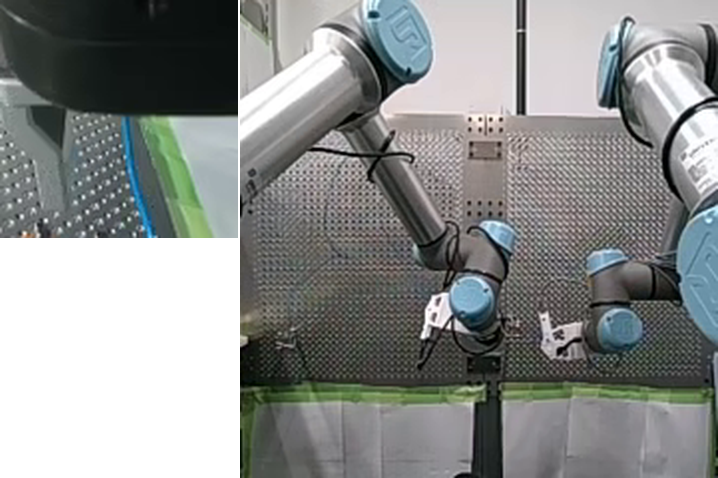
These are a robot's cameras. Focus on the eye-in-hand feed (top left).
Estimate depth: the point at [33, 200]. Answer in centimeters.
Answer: That's 54.3cm.
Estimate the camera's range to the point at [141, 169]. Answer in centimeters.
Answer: Looks like 65.3cm.
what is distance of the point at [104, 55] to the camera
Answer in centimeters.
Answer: Looks like 9.4cm.
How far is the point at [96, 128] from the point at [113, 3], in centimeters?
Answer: roughly 60.1cm
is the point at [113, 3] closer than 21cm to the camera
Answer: Yes.
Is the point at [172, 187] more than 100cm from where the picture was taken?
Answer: No.
